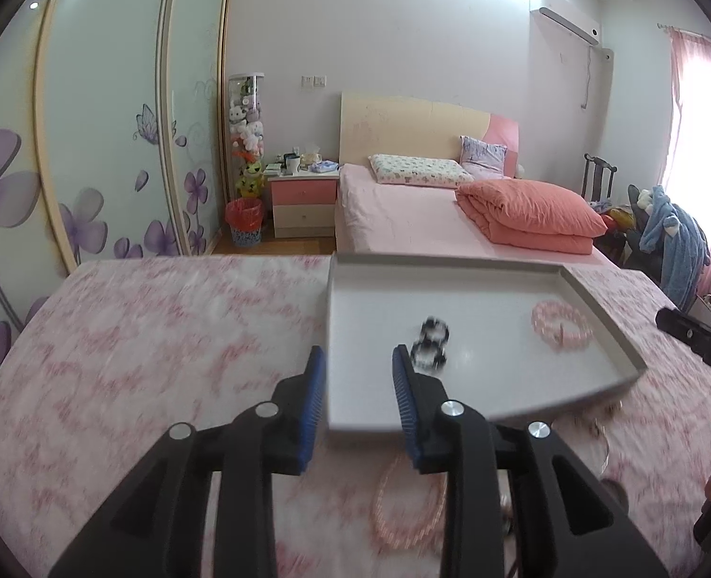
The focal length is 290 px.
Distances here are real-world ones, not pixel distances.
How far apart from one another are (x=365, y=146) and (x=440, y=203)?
809mm

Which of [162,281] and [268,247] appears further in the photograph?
[268,247]

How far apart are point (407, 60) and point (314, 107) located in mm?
782

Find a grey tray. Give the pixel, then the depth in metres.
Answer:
(602, 316), 0.257 metres

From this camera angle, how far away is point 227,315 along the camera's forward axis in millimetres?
274

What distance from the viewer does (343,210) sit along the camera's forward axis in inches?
59.13

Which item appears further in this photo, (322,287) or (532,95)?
(532,95)

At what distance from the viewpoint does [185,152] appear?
4.165 ft

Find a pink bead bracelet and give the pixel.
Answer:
[562,325]

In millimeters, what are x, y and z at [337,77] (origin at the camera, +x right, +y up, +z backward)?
(-129, 1497, -1666)

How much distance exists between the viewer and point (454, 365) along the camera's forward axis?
0.777 ft

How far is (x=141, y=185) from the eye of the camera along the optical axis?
37.04 inches

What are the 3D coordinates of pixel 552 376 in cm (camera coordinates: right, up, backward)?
(18.8, -8.4, -22.3)

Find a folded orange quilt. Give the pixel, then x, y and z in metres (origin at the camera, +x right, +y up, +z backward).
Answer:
[531, 216], at (0.739, 0.301, -1.037)

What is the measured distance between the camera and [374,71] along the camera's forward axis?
1.660 m

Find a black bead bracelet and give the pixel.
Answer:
(431, 344)

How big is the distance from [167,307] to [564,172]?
10.512 feet

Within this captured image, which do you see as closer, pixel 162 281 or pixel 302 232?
pixel 162 281

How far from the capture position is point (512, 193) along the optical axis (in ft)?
3.597

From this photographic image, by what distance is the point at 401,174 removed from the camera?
5.407 ft

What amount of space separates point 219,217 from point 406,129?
59.53 inches
